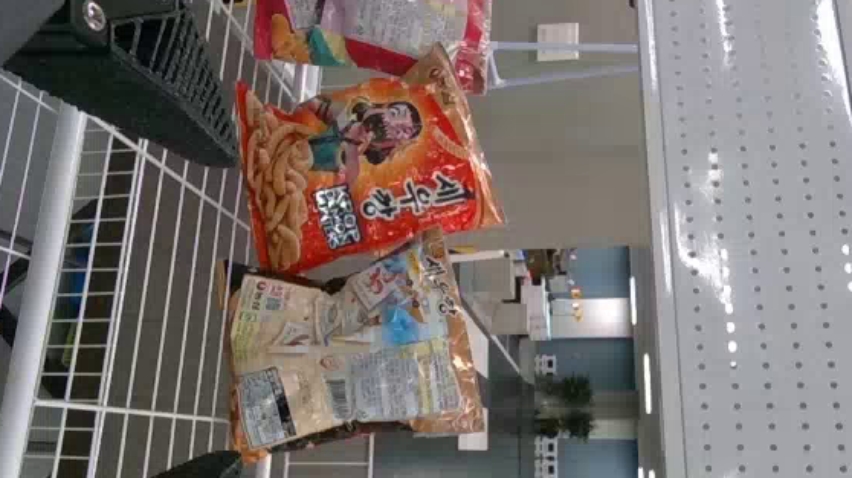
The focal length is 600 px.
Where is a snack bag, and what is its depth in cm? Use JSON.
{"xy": [377, 161], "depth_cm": 51.3}
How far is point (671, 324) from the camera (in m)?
0.500
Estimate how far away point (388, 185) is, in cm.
51.9
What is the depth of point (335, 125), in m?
0.497
